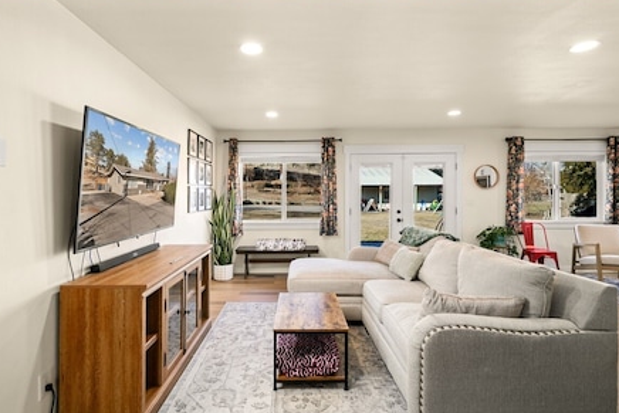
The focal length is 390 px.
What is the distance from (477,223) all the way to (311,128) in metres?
3.13

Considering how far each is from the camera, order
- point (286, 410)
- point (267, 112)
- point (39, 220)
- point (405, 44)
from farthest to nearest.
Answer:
point (267, 112) > point (405, 44) > point (286, 410) > point (39, 220)

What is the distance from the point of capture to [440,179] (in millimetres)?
6515

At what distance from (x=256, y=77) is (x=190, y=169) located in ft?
5.79

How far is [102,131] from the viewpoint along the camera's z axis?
2.24 metres

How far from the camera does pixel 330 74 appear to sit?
11.3ft

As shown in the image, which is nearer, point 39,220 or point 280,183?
point 39,220

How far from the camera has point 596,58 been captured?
3120 mm

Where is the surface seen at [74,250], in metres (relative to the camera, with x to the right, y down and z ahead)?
(-1.30, 0.24, 2.11)

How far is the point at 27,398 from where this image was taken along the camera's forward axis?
1890mm

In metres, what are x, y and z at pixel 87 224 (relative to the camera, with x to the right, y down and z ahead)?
(-1.26, 0.10, 2.16)

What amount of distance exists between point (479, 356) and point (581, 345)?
53 centimetres

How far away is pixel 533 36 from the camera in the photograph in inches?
104

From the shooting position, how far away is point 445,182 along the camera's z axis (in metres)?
6.50

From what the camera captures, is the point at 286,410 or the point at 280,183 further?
the point at 280,183

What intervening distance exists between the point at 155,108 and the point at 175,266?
1648 mm

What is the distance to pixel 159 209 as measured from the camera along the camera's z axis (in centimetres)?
324

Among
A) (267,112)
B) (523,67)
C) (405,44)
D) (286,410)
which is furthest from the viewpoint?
(267,112)

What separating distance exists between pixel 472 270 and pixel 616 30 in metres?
1.83

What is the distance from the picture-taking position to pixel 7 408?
176 cm

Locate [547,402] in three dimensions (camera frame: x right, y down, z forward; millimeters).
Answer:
(1204, 992, 2045)

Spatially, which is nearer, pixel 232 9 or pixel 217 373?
pixel 232 9

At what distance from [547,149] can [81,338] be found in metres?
6.98
